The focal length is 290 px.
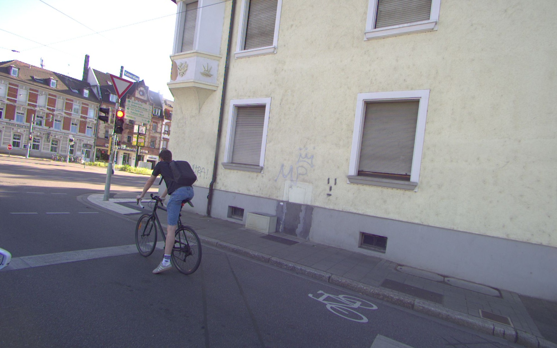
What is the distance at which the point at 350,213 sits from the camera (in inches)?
265

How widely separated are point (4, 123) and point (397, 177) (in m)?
58.2

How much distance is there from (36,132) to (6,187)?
48.1 m

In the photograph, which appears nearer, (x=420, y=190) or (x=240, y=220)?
(x=420, y=190)

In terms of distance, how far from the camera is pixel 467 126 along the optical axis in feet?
18.7

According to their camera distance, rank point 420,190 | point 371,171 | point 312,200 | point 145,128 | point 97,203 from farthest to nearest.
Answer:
1. point 145,128
2. point 97,203
3. point 312,200
4. point 371,171
5. point 420,190

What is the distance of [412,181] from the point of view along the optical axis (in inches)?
241

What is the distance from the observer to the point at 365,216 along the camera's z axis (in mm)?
6526

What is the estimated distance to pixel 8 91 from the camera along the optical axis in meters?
43.5

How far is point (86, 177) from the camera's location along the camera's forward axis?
1887 centimetres

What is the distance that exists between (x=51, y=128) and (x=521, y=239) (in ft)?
203

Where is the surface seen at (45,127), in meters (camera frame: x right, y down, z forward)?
(-39.10, -8.81, 47.85)

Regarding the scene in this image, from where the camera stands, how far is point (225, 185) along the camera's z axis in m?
8.86

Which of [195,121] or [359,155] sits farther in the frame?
[195,121]

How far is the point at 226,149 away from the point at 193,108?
206cm

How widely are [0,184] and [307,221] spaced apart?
459 inches

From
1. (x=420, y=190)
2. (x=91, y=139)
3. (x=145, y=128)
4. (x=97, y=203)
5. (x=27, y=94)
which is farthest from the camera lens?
(x=91, y=139)

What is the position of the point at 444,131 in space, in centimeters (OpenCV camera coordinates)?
(337, -99, 586)

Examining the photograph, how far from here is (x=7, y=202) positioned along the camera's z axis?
7.73m

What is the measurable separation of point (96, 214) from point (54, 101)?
178 ft

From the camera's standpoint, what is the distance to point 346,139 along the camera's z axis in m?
6.93

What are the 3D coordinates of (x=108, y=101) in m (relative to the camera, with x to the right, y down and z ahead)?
(-33.39, -15.14, 55.91)

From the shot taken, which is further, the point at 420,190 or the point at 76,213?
the point at 76,213
